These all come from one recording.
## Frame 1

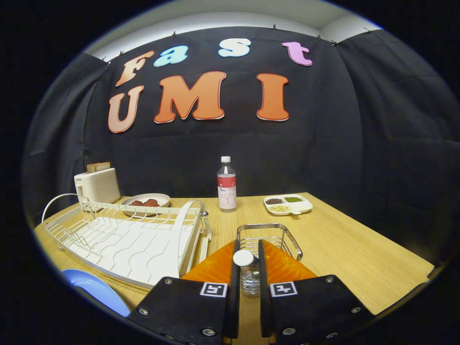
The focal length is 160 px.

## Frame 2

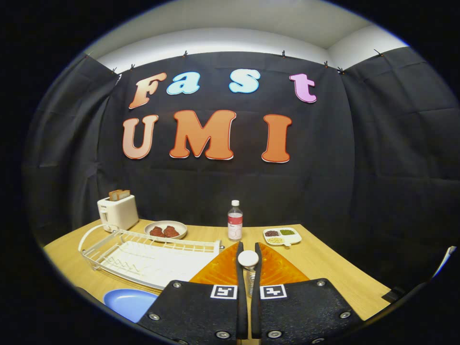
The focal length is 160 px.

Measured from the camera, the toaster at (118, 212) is 52.5 centimeters away.
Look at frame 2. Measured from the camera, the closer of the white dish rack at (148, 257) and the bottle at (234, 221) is the white dish rack.
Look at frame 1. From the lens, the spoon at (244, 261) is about 9.7 centimeters away.
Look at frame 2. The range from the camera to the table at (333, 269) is 30.2 centimeters.
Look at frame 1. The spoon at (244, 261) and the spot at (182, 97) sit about 78.5 centimeters from each other.
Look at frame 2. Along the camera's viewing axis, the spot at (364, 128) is 63.2 centimeters out.
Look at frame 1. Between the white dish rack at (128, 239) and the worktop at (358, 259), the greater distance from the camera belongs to the white dish rack.
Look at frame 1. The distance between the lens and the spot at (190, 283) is 6.5 centimeters.
